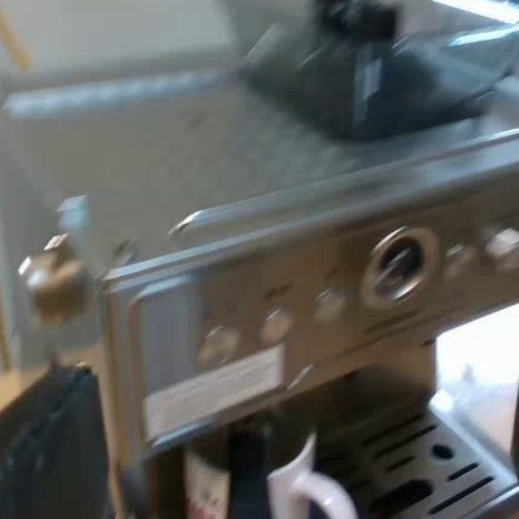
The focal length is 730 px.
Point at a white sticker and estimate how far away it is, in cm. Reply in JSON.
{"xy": [201, 396], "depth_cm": 33.8}
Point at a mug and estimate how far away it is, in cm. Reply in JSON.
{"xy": [247, 473], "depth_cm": 36.5}
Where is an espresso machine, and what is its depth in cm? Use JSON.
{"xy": [244, 263], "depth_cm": 31.9}
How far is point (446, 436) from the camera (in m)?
0.590
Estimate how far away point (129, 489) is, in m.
0.476
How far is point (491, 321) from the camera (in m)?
0.829
